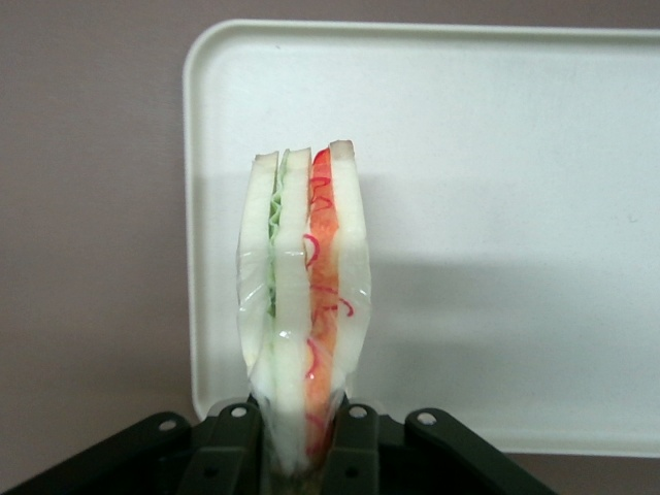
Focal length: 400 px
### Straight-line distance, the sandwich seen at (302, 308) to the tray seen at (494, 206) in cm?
around 16.7 centimeters

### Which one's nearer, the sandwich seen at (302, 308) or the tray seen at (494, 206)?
the sandwich

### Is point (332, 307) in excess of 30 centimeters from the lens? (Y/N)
N

